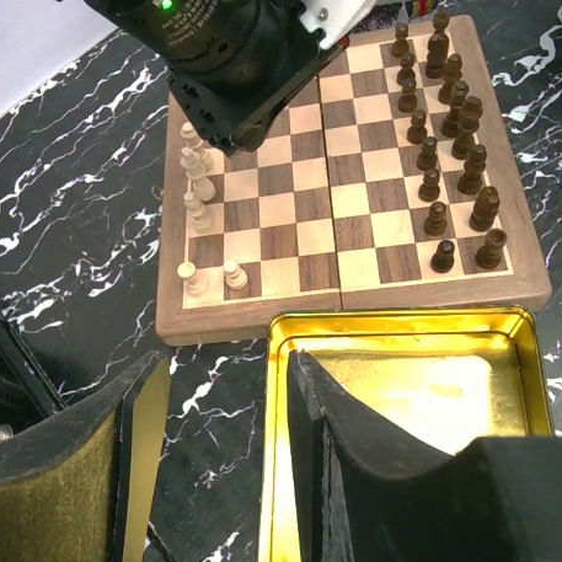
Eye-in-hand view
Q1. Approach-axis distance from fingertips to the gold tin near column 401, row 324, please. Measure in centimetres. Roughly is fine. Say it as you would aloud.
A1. fourteen centimetres

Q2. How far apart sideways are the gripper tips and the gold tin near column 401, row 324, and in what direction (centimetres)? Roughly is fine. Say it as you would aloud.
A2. eleven centimetres right

